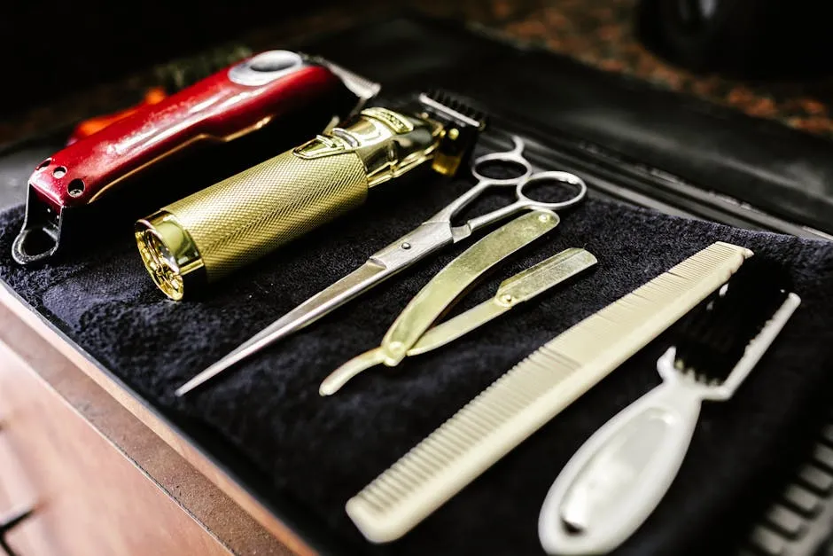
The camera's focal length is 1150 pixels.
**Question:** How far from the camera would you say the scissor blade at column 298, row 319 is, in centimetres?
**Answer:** 36.9

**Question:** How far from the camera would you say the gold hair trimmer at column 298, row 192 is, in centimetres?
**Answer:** 39.7

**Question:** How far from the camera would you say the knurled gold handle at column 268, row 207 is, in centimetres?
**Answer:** 39.0

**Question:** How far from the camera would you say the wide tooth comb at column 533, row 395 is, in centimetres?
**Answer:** 33.9

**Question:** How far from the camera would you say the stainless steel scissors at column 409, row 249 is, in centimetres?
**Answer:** 39.8

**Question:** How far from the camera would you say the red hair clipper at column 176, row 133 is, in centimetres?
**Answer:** 40.7

